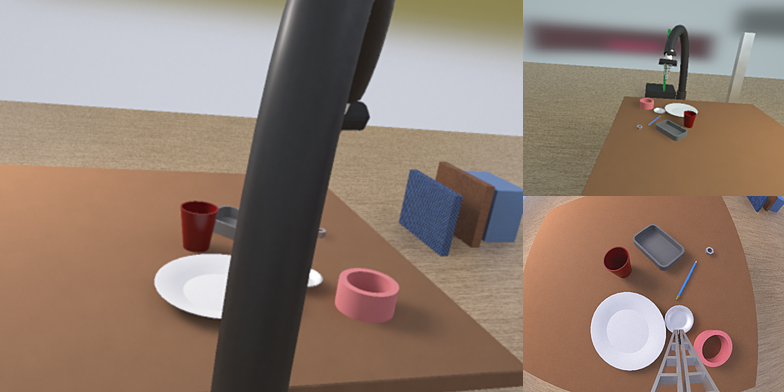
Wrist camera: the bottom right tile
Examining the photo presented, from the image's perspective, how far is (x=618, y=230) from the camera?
453mm

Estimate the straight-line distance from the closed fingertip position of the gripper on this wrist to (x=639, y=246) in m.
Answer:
0.327

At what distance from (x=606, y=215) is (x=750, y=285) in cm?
63.4

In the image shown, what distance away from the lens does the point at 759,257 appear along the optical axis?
102.0cm

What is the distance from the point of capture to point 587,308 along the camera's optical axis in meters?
0.391

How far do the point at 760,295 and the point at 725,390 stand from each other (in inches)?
40.63

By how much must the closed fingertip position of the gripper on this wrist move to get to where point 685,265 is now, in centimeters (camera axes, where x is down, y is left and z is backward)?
(-13.2, -7.4, -26.0)

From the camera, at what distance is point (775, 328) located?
843mm

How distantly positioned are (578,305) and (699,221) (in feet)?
1.751

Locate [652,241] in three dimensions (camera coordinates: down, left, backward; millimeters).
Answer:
(-176, 5, -425)

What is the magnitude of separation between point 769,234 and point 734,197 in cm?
72.0

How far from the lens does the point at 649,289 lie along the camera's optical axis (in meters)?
0.390

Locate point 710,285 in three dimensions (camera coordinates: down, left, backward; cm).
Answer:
(-2.6, -17.4, -37.9)

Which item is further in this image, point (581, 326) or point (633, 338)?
point (581, 326)

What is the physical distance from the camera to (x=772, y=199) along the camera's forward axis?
93.6cm

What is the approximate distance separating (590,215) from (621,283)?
15.70 inches

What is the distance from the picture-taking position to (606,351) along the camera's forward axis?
34.6 cm

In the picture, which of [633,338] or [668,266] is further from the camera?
[668,266]

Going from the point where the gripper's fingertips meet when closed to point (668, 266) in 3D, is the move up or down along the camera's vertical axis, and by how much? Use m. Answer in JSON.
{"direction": "up", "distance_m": 0.122}

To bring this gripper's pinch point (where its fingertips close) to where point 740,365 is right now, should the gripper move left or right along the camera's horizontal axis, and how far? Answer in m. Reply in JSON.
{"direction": "right", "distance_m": 0.244}

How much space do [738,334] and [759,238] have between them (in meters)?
1.426

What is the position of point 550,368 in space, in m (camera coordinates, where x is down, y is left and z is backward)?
(0.286, 0.414, -0.350)

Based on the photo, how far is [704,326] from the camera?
13.91 inches

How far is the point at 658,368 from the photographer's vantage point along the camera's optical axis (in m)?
0.336
